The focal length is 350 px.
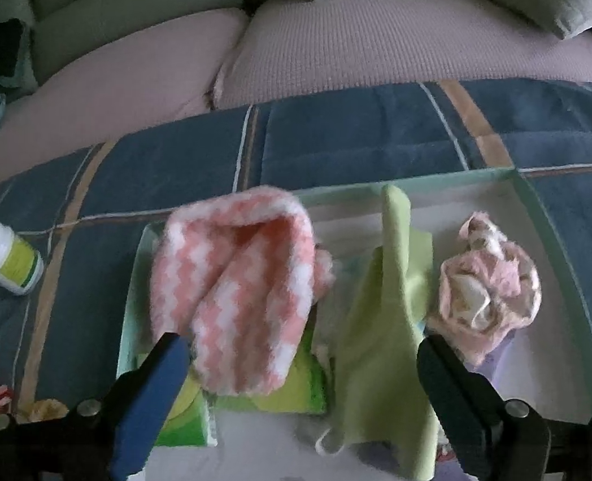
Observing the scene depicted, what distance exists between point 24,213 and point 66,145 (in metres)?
0.150

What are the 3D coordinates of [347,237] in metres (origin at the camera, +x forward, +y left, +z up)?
(0.245, -0.036, 0.002)

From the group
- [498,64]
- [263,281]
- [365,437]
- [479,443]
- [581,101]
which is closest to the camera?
[479,443]

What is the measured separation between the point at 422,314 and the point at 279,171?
182 millimetres

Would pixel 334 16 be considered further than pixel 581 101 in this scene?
Yes

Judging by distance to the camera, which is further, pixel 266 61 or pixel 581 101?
pixel 266 61

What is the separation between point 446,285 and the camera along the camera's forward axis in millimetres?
171

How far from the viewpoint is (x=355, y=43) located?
1.391 ft

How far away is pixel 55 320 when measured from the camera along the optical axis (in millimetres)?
261

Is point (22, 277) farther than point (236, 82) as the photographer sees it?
No

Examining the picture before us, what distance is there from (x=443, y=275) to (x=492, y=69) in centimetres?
34.2

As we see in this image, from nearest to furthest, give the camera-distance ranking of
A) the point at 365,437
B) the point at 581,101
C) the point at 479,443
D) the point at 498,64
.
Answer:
1. the point at 479,443
2. the point at 365,437
3. the point at 581,101
4. the point at 498,64

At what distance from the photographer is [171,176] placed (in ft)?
1.078

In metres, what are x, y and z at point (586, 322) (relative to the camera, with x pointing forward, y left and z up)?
(0.149, -0.172, -0.048)

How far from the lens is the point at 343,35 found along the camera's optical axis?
1.452ft

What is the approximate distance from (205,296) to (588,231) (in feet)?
0.915

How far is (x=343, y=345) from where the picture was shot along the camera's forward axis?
17.4 centimetres

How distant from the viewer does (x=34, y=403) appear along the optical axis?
0.203m

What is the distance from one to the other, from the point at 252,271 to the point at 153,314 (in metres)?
0.071

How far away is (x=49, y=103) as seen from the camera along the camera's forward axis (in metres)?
0.616

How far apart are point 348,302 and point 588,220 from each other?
20.7cm

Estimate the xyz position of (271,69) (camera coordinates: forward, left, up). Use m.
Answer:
(0.435, 0.034, 0.235)

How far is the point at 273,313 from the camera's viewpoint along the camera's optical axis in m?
0.172
